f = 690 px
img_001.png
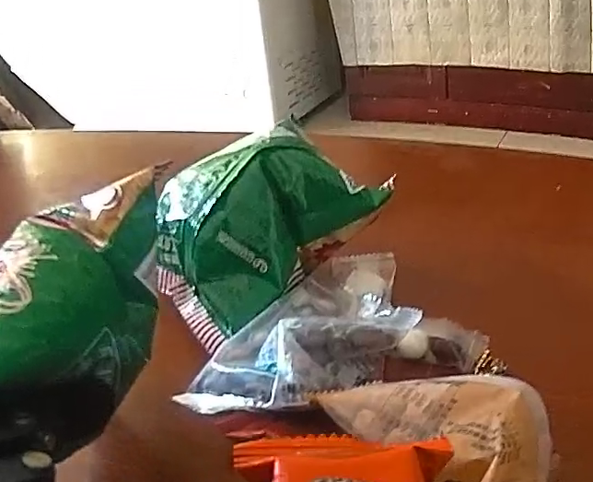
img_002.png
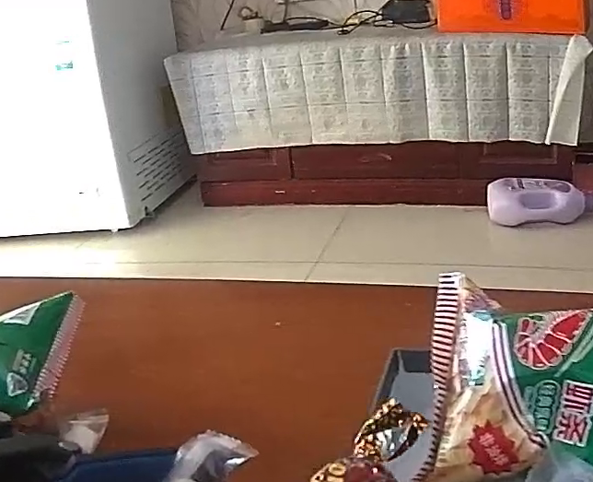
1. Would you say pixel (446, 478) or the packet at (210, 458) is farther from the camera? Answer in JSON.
{"estimate": "pixel (446, 478)"}
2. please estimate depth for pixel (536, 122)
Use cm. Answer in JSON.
{"estimate_cm": 177.2}
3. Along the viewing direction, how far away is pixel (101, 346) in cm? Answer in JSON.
{"estimate_cm": 52.5}
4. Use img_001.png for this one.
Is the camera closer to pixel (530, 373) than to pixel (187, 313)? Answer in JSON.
{"estimate": true}
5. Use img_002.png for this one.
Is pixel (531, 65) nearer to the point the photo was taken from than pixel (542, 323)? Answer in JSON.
{"estimate": false}
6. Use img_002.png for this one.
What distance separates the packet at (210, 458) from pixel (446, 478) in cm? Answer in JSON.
{"estimate_cm": 12.5}
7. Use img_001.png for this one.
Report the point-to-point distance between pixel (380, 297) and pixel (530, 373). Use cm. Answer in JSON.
{"estimate_cm": 8.2}
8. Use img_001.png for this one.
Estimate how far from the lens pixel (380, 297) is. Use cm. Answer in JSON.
{"estimate_cm": 32.9}
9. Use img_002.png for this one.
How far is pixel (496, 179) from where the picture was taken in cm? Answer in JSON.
{"estimate_cm": 190.4}
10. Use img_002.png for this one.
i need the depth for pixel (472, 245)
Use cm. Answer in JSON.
{"estimate_cm": 171.3}
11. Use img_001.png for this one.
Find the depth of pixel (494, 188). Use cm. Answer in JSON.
{"estimate_cm": 46.3}
